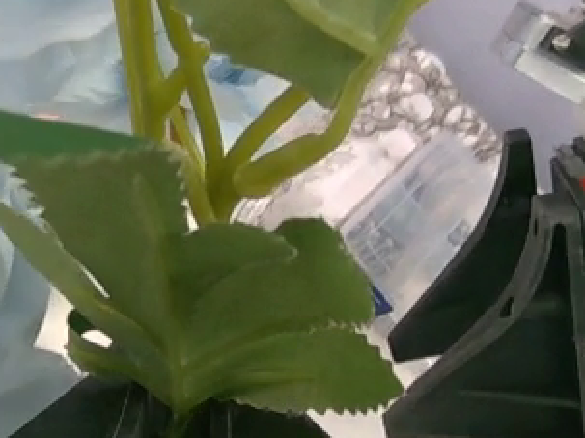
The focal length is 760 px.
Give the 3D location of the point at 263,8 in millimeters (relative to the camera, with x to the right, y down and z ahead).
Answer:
(-3, -21, 77)

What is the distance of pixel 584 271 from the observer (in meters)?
0.268

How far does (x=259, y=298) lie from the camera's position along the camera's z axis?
0.286 ft

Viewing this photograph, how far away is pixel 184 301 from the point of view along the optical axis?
87 mm

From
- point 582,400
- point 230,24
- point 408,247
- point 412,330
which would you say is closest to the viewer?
point 230,24

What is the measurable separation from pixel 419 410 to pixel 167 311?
0.246 meters

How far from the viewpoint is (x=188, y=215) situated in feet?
0.281

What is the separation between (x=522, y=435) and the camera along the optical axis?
0.996ft

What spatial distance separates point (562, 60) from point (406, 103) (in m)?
0.295

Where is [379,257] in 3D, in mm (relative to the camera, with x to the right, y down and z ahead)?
(54, 24, 484)

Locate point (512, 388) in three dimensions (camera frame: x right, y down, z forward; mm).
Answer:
(85, 66, 300)

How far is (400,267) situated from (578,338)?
21.2 centimetres

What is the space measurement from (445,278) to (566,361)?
0.092 meters

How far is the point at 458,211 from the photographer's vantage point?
21.36 inches

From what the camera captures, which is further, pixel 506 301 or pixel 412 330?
pixel 412 330

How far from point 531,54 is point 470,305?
0.432ft

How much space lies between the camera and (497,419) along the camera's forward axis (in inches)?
12.03

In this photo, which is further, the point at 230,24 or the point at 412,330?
the point at 412,330

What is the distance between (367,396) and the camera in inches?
3.78

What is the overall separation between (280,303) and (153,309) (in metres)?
0.015

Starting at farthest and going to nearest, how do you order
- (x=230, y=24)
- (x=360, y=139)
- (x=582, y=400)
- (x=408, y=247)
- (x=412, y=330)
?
(x=360, y=139) > (x=408, y=247) > (x=412, y=330) > (x=582, y=400) > (x=230, y=24)

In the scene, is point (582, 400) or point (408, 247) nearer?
point (582, 400)

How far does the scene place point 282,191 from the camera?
492mm
